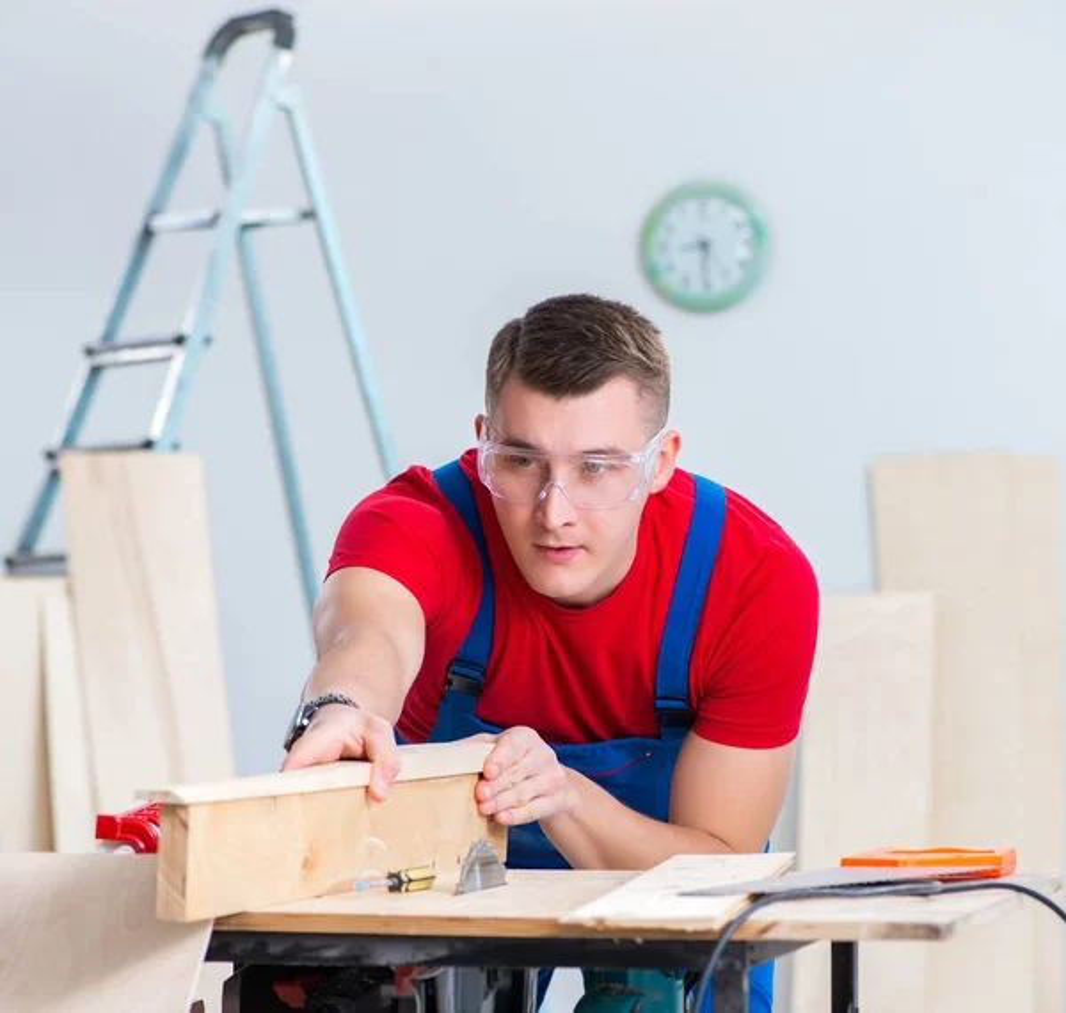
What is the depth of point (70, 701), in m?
3.949
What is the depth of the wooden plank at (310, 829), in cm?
238.4
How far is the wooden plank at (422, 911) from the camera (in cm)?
232.2
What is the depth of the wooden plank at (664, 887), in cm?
226.9
